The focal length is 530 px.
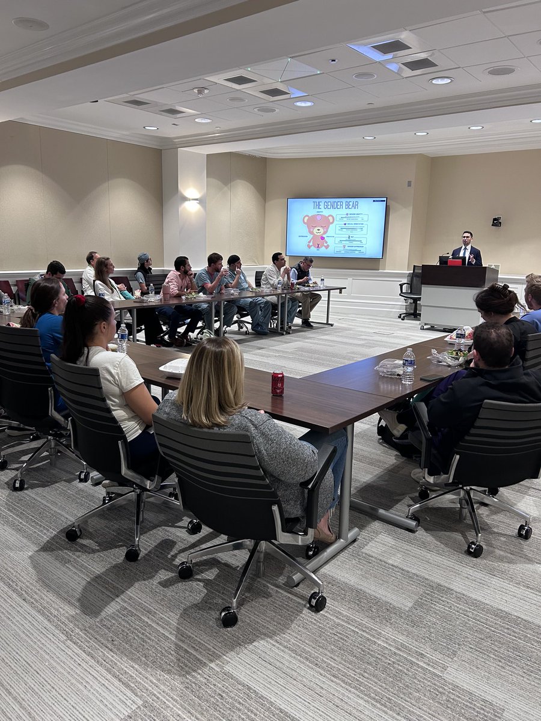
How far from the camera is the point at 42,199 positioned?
8.60 metres

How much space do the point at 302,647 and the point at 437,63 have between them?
5881 mm

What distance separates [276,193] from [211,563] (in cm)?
1123

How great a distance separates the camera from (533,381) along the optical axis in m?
2.53

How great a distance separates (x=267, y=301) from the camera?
343 inches

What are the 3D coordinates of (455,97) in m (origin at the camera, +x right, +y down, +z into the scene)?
(2.43, -3.46, 6.94)

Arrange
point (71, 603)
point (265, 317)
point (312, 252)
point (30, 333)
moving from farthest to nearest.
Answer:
point (312, 252)
point (265, 317)
point (30, 333)
point (71, 603)

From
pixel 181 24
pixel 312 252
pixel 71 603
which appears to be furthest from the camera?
pixel 312 252

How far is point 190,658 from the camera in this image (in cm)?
194

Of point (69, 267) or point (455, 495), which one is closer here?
point (455, 495)

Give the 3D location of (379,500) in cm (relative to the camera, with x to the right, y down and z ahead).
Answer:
(65, 85, 318)

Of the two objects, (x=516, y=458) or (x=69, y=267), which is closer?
(x=516, y=458)

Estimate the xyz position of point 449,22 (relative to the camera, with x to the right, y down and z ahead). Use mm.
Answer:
(1553, -2927, 4566)

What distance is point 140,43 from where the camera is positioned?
4.68 meters

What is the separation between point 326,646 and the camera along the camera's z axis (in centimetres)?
203

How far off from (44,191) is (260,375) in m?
7.05

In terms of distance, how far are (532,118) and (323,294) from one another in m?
5.91

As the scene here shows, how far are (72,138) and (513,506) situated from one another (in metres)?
8.78

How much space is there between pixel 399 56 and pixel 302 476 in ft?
16.9

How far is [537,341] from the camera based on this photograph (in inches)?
144

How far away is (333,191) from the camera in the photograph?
39.5 ft

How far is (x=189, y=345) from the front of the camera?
7.69 meters
